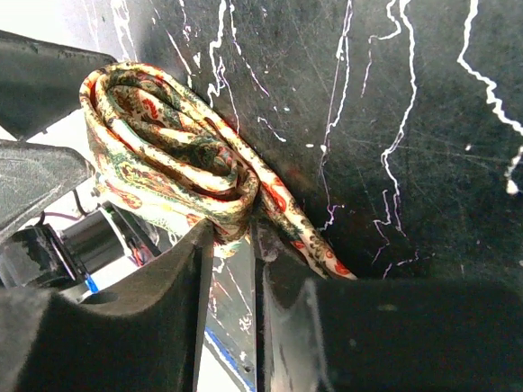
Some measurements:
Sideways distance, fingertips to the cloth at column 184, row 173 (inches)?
That's 0.6in to the left.
